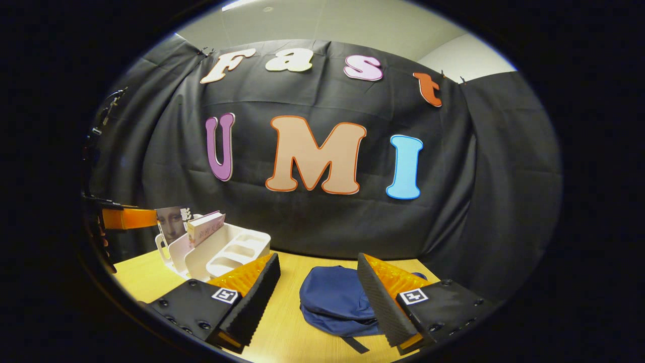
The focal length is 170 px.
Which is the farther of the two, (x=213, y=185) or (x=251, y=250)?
(x=213, y=185)

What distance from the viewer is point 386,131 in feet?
1.968

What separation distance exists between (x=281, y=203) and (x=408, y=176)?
54.6 cm

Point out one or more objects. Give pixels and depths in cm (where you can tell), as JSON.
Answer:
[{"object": "pale wooden table", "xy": [151, 275]}, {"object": "blue schoolbag", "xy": [332, 303], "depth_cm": 29.6}]

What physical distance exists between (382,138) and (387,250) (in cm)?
57.2

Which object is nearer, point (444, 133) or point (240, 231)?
point (240, 231)

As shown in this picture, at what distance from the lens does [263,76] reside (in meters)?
0.563

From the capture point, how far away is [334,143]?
1.901 ft

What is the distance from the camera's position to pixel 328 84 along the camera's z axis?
58.0cm

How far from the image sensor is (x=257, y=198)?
0.628m

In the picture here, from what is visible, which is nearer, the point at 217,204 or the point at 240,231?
the point at 240,231

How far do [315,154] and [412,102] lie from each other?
0.566m

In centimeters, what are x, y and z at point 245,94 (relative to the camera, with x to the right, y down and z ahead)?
(-35.7, -48.0, 56.7)

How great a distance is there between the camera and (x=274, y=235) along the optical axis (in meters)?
0.655

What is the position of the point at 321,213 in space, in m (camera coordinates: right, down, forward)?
(-0.005, 0.127, 0.638)

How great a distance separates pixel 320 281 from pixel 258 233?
9.81 inches

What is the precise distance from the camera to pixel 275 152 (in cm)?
59.8

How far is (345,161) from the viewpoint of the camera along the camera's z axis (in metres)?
0.599
